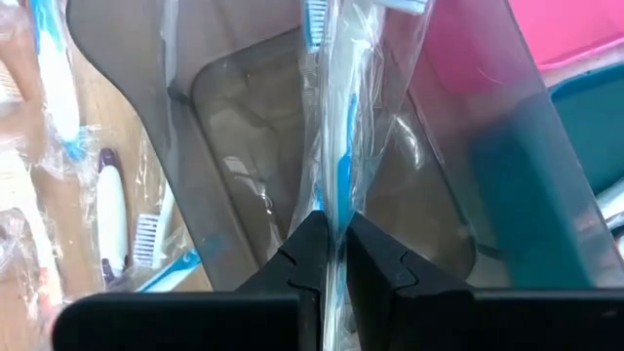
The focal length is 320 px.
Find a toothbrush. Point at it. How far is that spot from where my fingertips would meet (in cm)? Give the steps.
Where the fingertips would meet: pixel (341, 226), depth: about 10.9 cm
Toothbrush: pixel (109, 188), depth: about 17.4 cm
Ahead = object depth - fingertip depth = 17.4 - 10.9 = 6.5 cm
Right of the fingertips: about -12.1 cm
Down from the fingertips: about -1.0 cm
Straight-line distance = sqrt(ahead^2 + right^2 + down^2) = sqrt(6.5^2 + (-12.1)^2 + (-1.0)^2) = 13.8 cm
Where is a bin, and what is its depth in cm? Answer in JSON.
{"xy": [480, 196], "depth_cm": 17.8}
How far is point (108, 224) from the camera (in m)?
0.17
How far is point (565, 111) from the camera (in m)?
0.18
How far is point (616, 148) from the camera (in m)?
0.18
